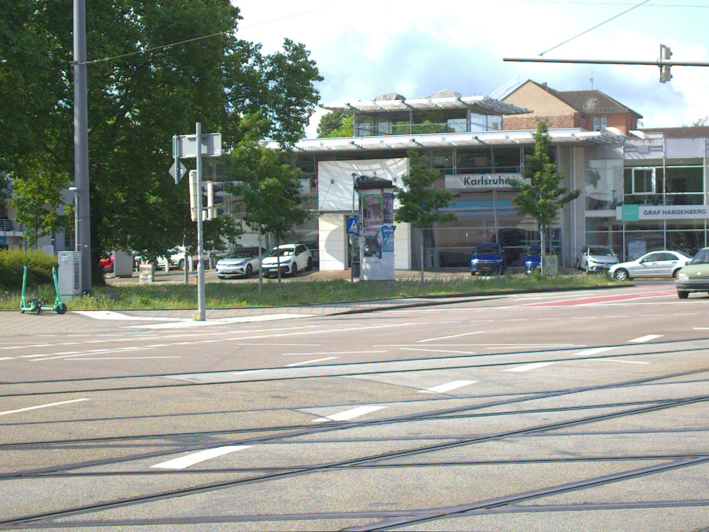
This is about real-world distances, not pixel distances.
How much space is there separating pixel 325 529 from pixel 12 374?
12085 millimetres

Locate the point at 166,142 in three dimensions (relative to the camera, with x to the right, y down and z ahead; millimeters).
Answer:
(-6980, -4554, 56323)

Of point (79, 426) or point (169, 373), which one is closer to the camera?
point (79, 426)

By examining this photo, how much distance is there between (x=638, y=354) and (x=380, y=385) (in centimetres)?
571

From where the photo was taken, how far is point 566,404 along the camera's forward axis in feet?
48.1

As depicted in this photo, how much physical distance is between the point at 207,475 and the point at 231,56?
47384 millimetres

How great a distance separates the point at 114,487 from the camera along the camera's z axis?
9.89m

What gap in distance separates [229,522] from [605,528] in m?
2.09

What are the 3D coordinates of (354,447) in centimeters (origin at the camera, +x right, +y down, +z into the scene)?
(0, 139, 1172)

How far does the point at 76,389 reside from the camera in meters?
17.3

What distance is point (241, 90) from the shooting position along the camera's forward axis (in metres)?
59.7

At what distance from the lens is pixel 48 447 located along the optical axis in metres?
12.0

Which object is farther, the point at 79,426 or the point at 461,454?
the point at 79,426

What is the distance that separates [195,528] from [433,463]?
8.92ft

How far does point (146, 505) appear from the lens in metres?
9.24

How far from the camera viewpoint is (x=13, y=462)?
11212mm

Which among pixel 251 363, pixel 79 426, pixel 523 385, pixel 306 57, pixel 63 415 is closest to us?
pixel 79 426

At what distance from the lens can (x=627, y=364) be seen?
64.2 feet

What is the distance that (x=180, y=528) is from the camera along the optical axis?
27.1 ft

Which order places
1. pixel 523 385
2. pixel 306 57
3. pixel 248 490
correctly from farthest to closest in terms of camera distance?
pixel 306 57
pixel 523 385
pixel 248 490

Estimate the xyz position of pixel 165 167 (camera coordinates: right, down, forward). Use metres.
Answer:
(-7.06, -3.67, 56.71)

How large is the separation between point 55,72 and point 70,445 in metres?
37.1

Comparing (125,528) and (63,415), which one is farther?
(63,415)
